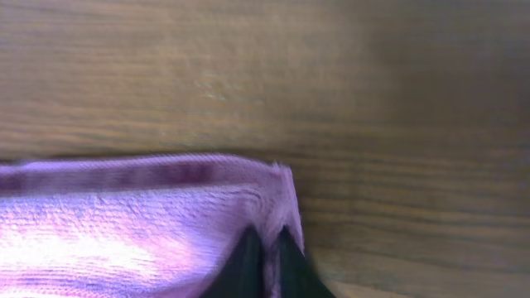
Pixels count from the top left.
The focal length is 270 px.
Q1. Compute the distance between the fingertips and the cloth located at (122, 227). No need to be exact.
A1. I'd put it at 8 cm.

